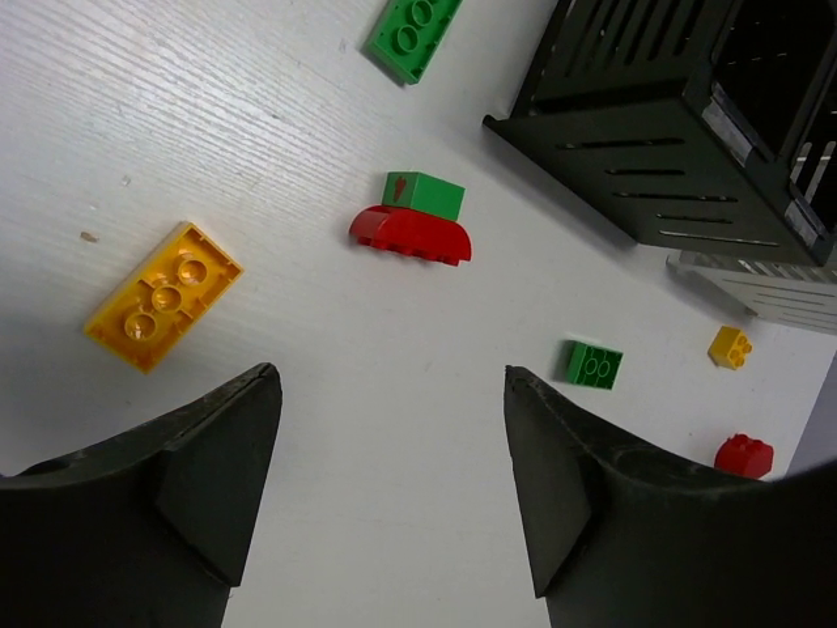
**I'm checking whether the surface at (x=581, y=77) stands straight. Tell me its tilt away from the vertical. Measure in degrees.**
2

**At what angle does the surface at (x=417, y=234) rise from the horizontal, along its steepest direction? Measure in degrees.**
1

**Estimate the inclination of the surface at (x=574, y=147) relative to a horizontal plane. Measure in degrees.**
89

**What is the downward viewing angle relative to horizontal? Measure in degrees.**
55

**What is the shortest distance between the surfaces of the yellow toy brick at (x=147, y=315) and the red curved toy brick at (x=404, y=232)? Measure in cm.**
6.2

